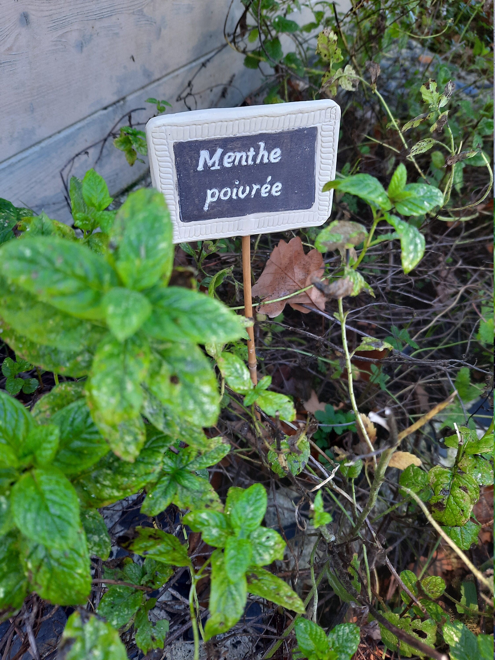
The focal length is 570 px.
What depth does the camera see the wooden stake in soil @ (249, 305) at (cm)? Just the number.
31.5
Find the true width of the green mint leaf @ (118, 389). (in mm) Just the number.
18
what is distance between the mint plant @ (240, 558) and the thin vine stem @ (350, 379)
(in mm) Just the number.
100
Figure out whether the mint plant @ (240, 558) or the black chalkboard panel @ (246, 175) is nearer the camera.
mint plant
